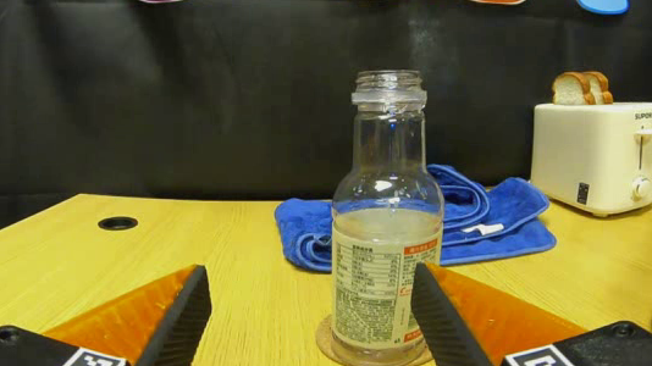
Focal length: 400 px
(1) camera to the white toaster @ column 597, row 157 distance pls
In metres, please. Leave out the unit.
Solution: 0.416
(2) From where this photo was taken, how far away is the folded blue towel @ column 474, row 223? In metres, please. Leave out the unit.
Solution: 0.424
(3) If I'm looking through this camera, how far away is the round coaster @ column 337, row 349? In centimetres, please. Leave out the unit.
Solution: 22.9
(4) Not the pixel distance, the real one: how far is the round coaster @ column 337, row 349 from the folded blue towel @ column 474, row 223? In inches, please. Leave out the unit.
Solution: 10.2
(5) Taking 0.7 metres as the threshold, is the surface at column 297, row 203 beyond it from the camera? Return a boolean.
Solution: False
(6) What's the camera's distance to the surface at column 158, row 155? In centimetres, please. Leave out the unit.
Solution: 53.7
